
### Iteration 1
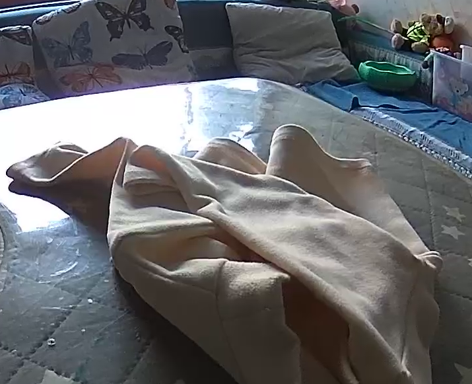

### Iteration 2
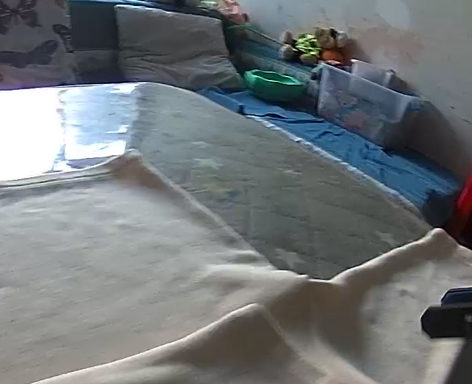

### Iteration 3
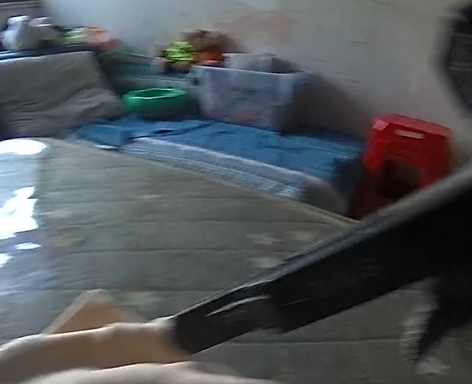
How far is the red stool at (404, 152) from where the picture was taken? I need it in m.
Around 1.72m.

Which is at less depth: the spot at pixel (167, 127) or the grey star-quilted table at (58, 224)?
The grey star-quilted table at (58, 224).

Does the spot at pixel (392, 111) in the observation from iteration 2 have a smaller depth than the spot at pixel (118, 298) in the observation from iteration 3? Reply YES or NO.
NO.

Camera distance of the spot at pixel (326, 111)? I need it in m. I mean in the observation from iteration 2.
Around 2.18m.

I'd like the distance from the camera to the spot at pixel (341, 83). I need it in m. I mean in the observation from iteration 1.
Around 2.19m.

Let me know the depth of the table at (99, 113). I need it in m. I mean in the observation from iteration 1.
Around 0.59m.

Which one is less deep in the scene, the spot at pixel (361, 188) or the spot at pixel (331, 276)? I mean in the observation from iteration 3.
The spot at pixel (331, 276).

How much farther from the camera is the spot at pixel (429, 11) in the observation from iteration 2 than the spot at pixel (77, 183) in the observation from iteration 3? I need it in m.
1.51m.

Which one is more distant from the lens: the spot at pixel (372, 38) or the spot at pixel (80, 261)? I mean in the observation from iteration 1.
The spot at pixel (372, 38).

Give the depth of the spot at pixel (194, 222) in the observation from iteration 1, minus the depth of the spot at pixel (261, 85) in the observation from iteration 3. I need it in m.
-1.76m.

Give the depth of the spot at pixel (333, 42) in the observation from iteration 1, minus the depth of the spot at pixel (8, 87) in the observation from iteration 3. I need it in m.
0.37m.

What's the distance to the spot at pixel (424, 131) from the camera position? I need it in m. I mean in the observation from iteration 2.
Around 2.14m.

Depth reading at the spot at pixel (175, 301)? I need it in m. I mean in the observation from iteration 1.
Around 0.22m.

